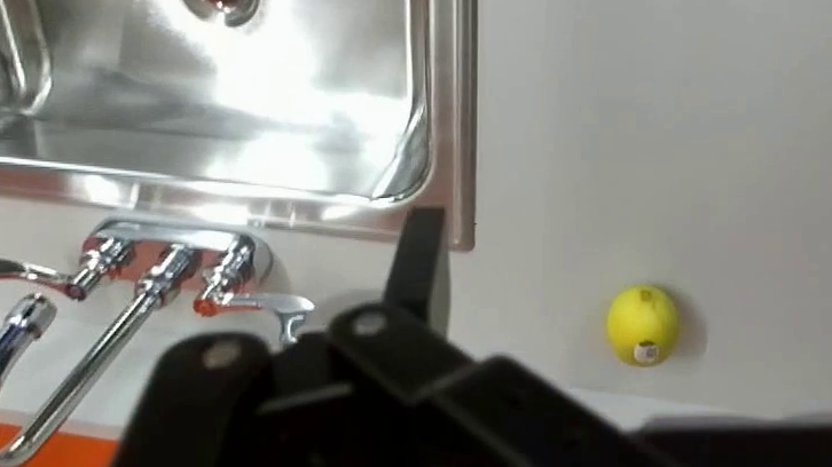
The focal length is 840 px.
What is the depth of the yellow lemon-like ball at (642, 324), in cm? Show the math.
True size ≈ 5.9 cm
Endpoints: (642, 285), (642, 365)
Size in the image = 365 - 285 = 80 px
Distance = focal length · true size / size in the image = 840 · 5.9 / 80 = 62.0 cm
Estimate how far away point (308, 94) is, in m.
0.697
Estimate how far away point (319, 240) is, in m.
0.666
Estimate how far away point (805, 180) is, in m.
0.567
